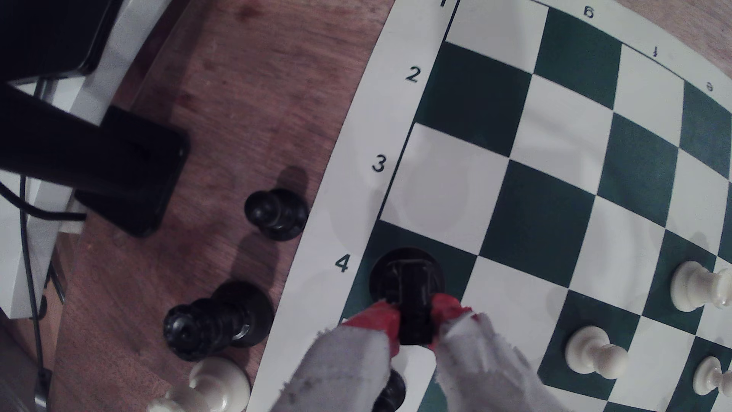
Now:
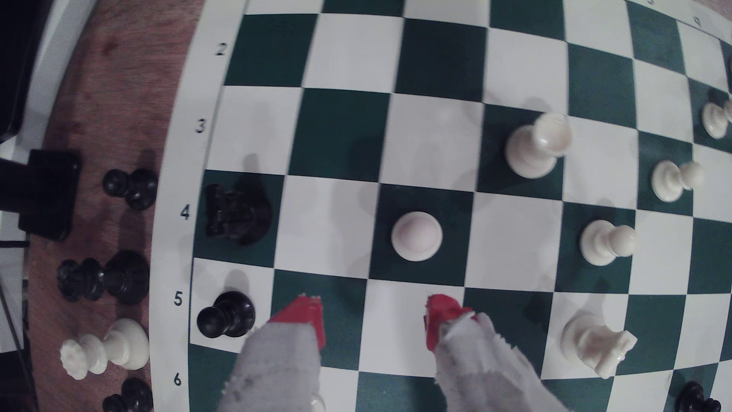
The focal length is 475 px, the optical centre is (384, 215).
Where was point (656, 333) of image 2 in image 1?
out of view
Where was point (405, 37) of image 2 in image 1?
[612, 134]
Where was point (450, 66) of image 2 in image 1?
[643, 180]
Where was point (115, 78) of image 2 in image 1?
[257, 56]
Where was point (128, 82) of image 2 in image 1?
[277, 69]
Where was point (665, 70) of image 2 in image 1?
out of view
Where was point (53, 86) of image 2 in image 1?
[145, 27]
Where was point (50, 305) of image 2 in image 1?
[105, 308]
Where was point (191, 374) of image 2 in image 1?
out of view
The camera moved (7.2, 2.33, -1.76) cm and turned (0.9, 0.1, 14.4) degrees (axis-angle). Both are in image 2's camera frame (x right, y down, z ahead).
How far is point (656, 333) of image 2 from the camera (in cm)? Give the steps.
Match in image 1: out of view, so can't triangulate
Estimated depth ~ 17.1 cm
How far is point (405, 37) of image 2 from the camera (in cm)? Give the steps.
Match in image 1: (612, 134)
Lens distortion: too large to triangulate
Estimated depth ~ 18.6 cm
